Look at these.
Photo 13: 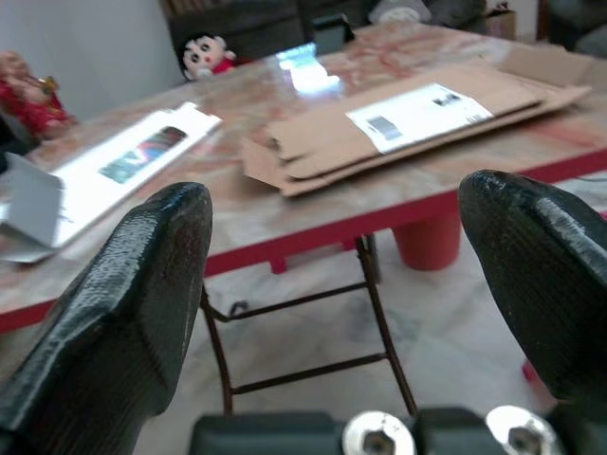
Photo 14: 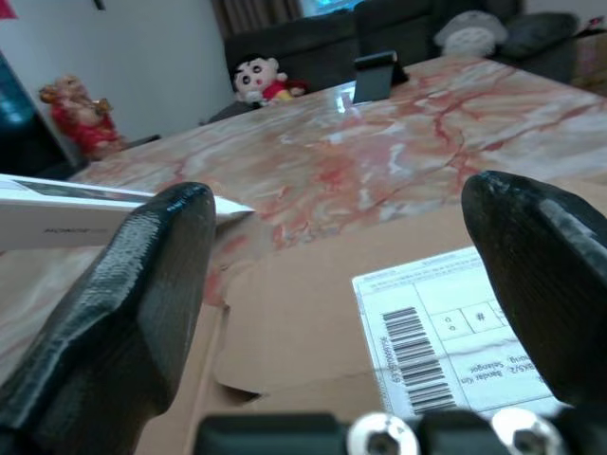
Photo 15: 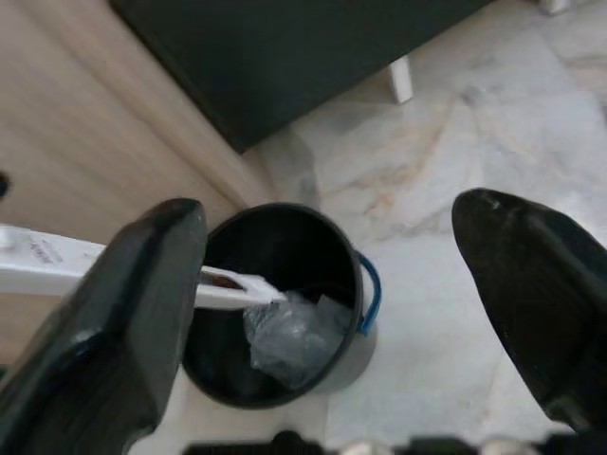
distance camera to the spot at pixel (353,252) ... 51.1 cm.
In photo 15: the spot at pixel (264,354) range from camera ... 67.5 cm.
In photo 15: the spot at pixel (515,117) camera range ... 84.1 cm.
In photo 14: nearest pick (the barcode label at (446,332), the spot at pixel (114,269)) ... The spot at pixel (114,269).
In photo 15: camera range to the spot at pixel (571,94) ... 82.1 cm.
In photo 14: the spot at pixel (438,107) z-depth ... 49.5 cm.
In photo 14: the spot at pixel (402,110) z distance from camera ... 53.4 cm.
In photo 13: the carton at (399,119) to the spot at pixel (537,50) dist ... 15.9 cm.
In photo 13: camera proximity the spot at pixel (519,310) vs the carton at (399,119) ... The spot at pixel (519,310).
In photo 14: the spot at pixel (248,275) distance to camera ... 24.6 cm.
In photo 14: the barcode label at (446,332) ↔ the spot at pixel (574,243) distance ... 11.5 cm.
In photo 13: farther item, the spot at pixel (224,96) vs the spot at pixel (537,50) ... The spot at pixel (224,96).
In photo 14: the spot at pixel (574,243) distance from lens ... 6.1 cm.
